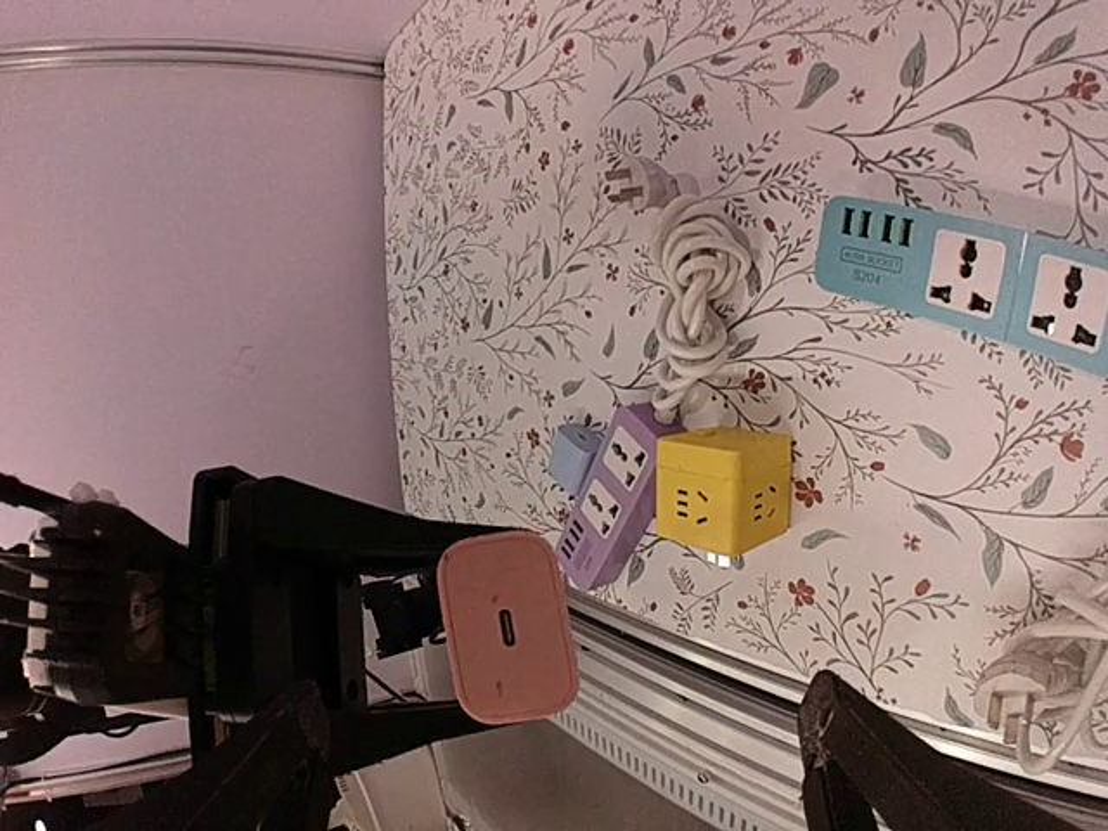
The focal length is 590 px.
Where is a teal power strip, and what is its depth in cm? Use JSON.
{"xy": [1025, 289], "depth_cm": 18.7}
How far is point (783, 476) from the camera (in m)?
0.32
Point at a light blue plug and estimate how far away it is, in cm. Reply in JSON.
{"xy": [575, 449], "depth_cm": 45.1}
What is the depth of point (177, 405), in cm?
68.1
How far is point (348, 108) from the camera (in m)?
0.80
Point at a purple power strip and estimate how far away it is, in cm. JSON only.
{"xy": [617, 501], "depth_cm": 41.0}
